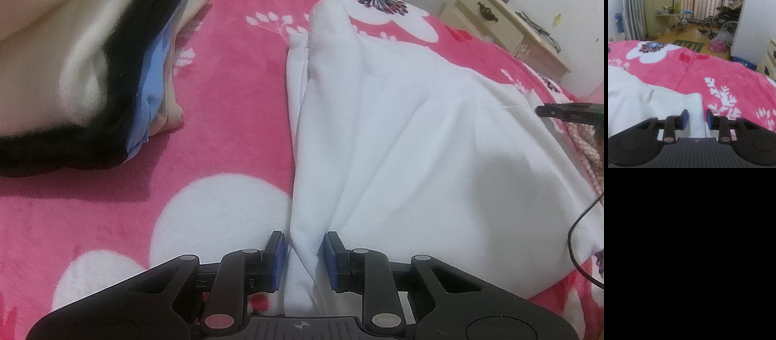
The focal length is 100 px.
Q1. As seen in the photo, which lies farther from the camera: the garment at (646,101) or point (725,32)?
A1. point (725,32)

Q2. Find the depth of point (770,47). (in centimetres) Number only.
A2. 62.5

Q3. In three-dimensional space, how far apart are point (717,153) and the garment at (646,101) (centimetres)? Number only.
A3. 15.8

Q4. Need the camera-distance difference: point (687,12) minus point (717,153). (in centimetres) Number only.
A4. 142.5

